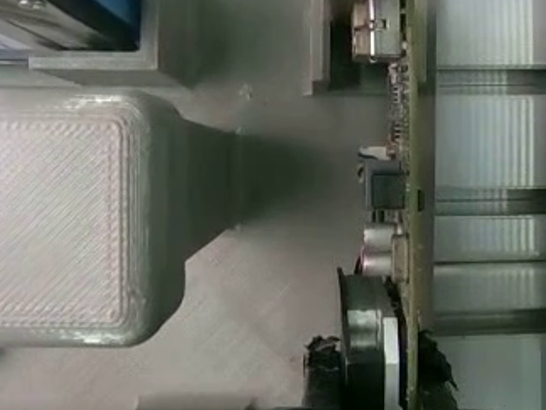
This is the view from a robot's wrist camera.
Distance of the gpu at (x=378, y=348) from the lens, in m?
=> ~0.13 meters
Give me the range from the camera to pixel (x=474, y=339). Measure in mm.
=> ~217 millimeters
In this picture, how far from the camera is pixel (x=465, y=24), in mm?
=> ~210 millimeters
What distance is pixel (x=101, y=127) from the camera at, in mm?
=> ~73 millimeters
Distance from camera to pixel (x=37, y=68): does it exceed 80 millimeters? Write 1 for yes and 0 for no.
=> 1
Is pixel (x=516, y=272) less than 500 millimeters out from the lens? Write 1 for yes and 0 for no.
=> 1
